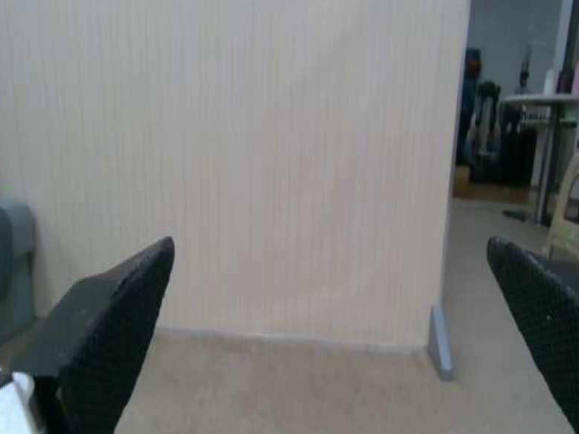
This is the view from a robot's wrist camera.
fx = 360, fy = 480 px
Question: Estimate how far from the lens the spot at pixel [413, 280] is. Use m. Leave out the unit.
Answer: 0.999

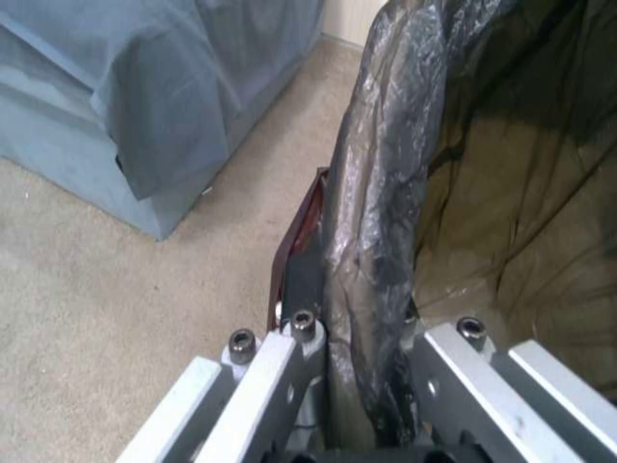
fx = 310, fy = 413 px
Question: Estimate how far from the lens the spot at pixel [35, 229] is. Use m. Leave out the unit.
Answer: 0.500

